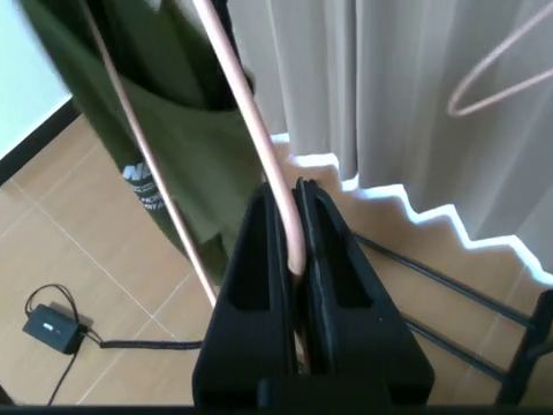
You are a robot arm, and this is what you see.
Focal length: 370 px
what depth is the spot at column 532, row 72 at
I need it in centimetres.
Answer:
64.2 cm
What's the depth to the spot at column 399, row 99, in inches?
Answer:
33.7 in
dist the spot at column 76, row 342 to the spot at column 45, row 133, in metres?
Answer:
0.974 m
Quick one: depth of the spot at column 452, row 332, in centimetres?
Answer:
96.0 cm
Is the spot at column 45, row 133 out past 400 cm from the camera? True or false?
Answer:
False
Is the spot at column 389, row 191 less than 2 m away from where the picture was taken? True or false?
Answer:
True
